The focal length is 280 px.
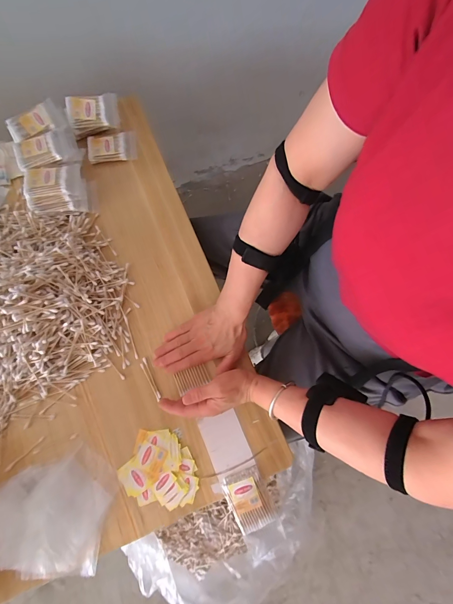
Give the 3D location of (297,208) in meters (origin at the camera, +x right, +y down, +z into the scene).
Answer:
(0.088, -0.116, 0.352)

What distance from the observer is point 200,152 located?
2.616 feet

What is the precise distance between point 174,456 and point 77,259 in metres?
0.35

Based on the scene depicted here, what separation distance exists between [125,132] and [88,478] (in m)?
0.57

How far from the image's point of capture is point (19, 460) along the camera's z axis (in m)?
0.44

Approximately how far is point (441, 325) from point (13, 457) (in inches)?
22.93

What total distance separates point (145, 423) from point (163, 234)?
32.4 cm

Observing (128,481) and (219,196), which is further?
(219,196)

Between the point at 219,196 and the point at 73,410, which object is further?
the point at 219,196

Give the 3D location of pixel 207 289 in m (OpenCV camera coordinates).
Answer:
(-0.033, -0.023, 0.504)

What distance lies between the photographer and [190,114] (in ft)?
2.22

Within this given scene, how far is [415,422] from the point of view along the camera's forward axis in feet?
1.03

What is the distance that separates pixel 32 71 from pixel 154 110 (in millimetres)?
228

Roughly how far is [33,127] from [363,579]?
140.9cm

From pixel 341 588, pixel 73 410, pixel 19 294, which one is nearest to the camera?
pixel 19 294

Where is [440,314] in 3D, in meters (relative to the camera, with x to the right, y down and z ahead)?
(0.161, 0.010, 0.213)

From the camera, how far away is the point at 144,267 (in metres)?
0.50

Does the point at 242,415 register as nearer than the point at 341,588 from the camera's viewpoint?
Yes

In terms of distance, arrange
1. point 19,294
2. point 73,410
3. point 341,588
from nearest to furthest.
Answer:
point 19,294
point 73,410
point 341,588

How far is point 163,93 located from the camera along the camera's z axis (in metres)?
0.61

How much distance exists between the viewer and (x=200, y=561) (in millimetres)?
744

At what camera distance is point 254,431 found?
1.474 feet

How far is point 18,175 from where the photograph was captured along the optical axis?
51.5cm
